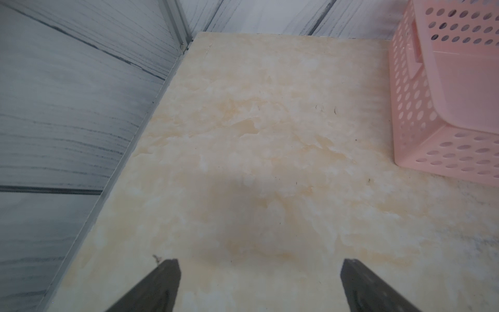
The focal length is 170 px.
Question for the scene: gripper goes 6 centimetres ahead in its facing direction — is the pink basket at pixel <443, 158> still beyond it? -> yes
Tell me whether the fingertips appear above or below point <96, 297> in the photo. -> above
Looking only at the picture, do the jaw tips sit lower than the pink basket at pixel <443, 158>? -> yes
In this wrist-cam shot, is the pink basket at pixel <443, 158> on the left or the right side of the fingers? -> right
